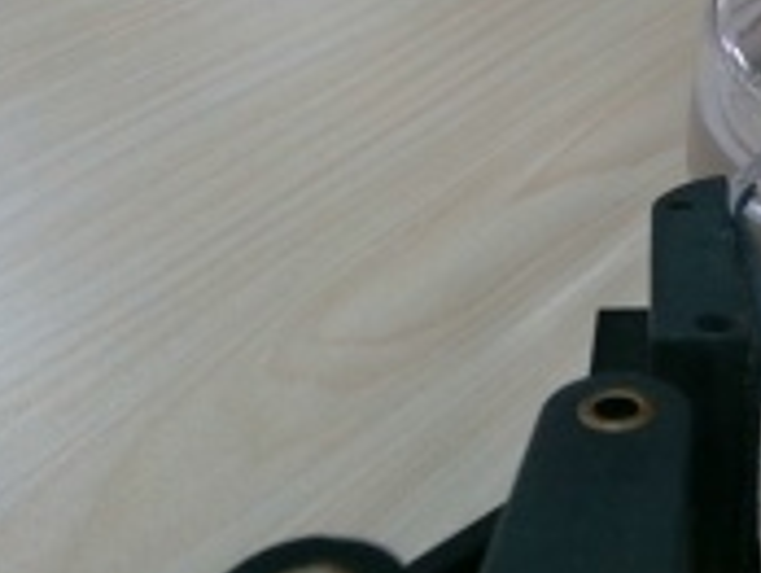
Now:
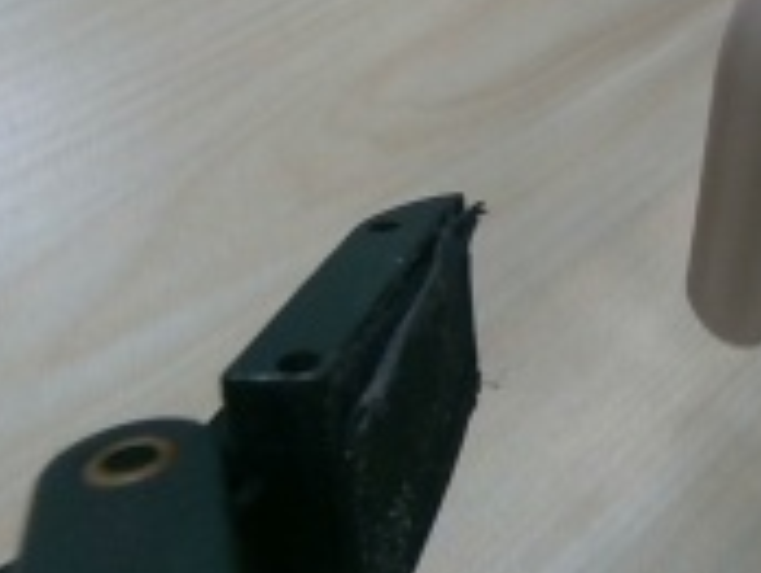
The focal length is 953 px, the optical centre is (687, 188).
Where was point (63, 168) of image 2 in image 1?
[4, 433]
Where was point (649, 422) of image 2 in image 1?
out of view
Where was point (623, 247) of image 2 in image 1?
hidden
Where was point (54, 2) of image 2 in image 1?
out of view
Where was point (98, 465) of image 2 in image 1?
on the gripper
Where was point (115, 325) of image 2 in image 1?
out of view
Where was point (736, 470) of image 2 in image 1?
out of view
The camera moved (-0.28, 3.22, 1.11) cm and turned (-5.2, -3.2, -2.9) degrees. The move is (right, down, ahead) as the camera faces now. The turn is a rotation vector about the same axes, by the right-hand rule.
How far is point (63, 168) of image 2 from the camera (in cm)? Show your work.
In image 1: (4, 433)
Lens distortion: too large to triangulate
Depth ≈ 21.1 cm
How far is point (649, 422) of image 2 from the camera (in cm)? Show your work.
In image 1: out of view, so can't triangulate
Depth ≈ 17.7 cm
